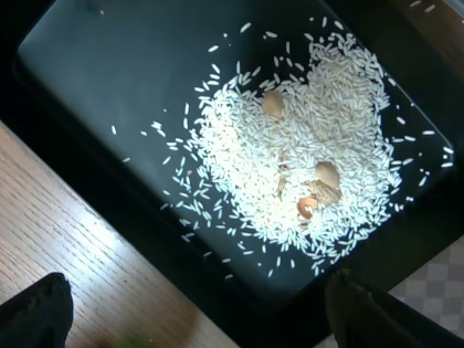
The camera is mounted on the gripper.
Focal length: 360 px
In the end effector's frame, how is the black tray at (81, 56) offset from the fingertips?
72 mm left, 34 mm up, 162 mm forward
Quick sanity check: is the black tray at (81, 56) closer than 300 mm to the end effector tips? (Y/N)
Y
